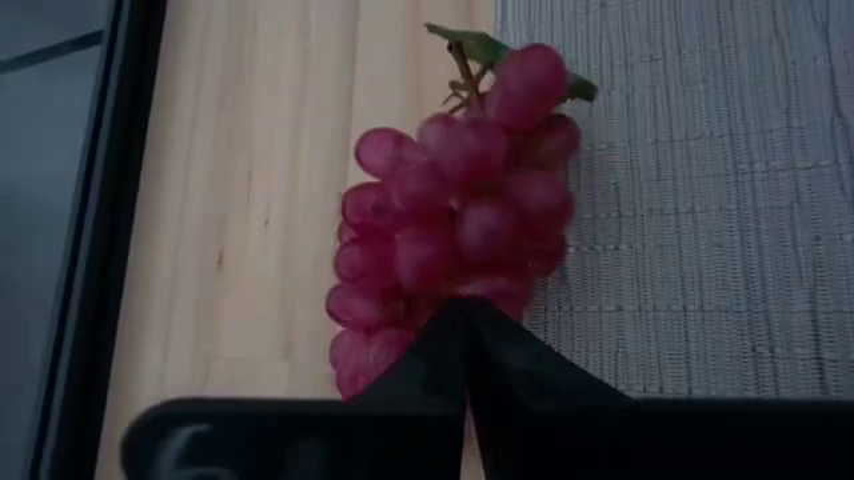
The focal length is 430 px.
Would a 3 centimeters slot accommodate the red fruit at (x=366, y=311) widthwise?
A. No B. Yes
B.
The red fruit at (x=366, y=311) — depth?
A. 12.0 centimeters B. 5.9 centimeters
A.
